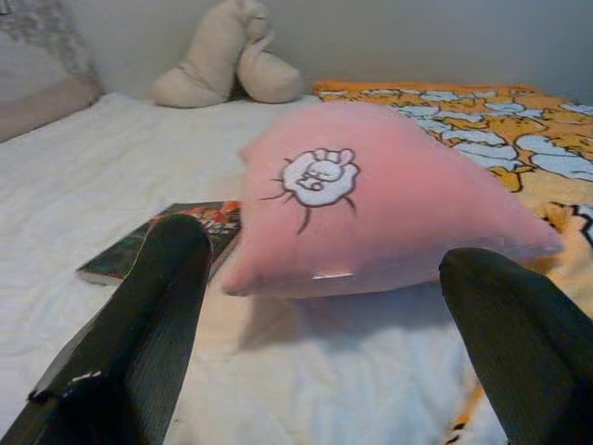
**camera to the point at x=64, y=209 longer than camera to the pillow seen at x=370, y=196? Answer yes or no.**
Yes

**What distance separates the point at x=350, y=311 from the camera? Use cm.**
The distance between the lens and the point at x=350, y=311 is 35.4 centimetres.

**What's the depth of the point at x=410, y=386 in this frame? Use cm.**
The camera sees the point at x=410, y=386 at a depth of 29.5 centimetres.

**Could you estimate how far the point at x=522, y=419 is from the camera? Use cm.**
The point at x=522, y=419 appears at a camera distance of 7.2 centimetres.

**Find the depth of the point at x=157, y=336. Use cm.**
From the lens, the point at x=157, y=336 is about 6.5 centimetres away.

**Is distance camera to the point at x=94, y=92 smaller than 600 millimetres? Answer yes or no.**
No

